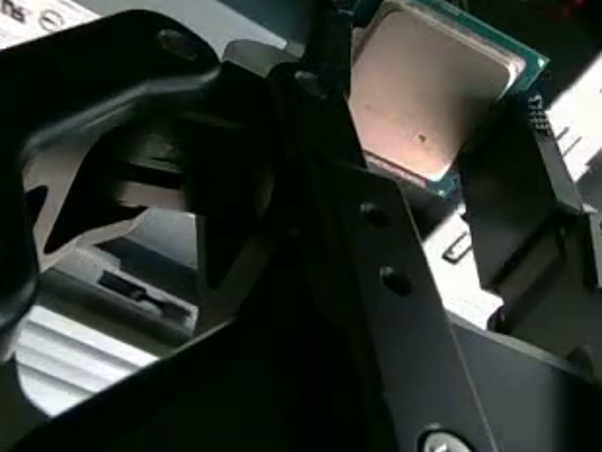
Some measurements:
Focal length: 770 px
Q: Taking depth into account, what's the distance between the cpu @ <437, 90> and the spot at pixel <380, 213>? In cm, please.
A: 6.5 cm
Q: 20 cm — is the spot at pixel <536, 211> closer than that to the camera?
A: yes
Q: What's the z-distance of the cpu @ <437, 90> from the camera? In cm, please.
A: 14.8 cm
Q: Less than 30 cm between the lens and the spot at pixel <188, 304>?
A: yes
